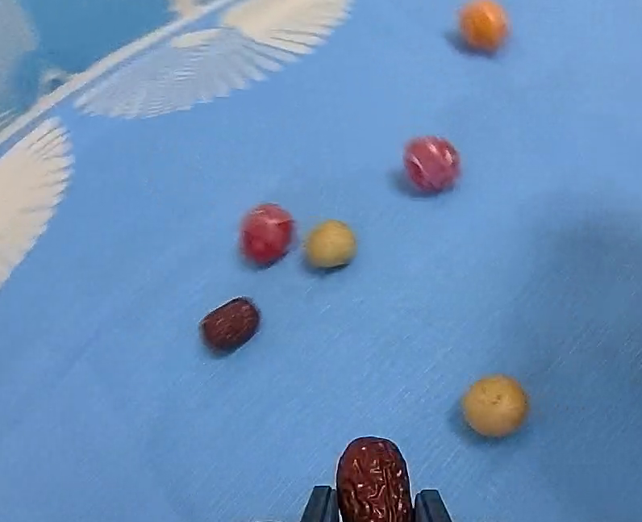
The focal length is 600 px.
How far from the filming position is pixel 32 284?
0.385 m

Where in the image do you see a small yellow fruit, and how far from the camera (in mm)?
(330,243), 308 mm

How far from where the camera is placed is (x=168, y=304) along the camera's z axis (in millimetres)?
336

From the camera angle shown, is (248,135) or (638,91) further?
(248,135)

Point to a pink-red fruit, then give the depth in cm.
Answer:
[431,162], 32.3 cm

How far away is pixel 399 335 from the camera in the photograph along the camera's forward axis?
28.2 centimetres

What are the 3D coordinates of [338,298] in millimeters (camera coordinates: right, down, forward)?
(9, 19, 305)

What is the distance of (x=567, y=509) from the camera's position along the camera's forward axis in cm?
20.7

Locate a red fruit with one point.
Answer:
(267, 231)

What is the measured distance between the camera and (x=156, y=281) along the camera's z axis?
351 mm

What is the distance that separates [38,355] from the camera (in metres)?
0.343

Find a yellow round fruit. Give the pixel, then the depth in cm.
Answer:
(494, 405), 22.6 cm

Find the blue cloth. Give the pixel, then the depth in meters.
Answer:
(639,318), 0.250 meters

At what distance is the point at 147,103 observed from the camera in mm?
480

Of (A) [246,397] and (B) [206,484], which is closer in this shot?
(B) [206,484]

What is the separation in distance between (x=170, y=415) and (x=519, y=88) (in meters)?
0.296

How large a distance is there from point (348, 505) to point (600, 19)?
0.430 metres

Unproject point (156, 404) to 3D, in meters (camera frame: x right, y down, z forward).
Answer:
(-0.086, 0.072, 0.296)

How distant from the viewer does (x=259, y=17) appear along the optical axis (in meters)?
0.527

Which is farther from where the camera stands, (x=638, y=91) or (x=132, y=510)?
(x=638, y=91)

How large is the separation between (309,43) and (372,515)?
419mm

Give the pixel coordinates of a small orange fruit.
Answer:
(484,22)

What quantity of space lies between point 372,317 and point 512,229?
88mm
